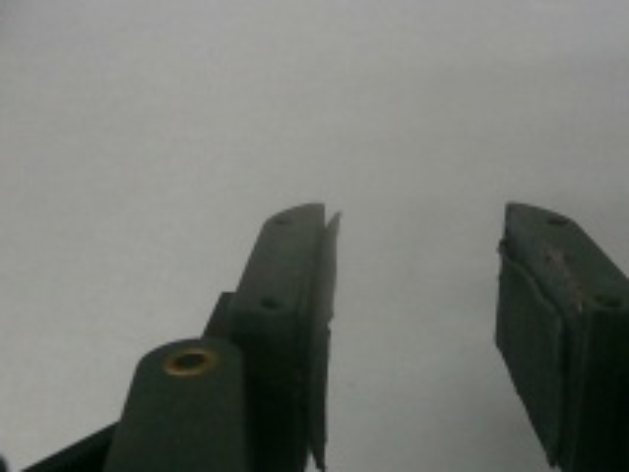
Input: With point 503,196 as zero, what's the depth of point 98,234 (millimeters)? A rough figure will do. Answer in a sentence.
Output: The difference in camera distance, point 98,234 minus point 503,196, is 51 millimetres.
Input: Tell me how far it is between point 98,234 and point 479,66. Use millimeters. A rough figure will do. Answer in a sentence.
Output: Point 479,66 lies at a distance from point 98,234 of about 122 millimetres.
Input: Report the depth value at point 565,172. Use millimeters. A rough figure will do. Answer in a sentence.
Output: Looking through the camera, point 565,172 is about 144 millimetres away.
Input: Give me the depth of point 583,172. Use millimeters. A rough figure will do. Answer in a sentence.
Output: In camera coordinates, point 583,172 has a depth of 142 millimetres.
